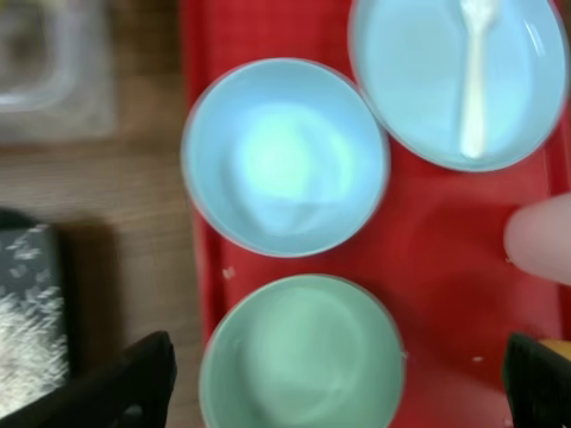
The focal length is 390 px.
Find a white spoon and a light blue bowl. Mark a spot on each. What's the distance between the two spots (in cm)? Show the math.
White spoon: pixel (477, 18), depth ≈ 30.9 cm
Light blue bowl: pixel (287, 149), depth ≈ 27.4 cm
Difference across the image ≈ 18.6 cm
Depth difference = 30.9 - 27.4 = 3.5 cm
Distance = sqrt(difference across the image^2 + depth difference^2) = sqrt(18.6^2 + 3.5^2) = 18.9 cm
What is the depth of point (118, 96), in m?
0.25
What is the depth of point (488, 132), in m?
0.31
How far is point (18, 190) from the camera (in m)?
0.24
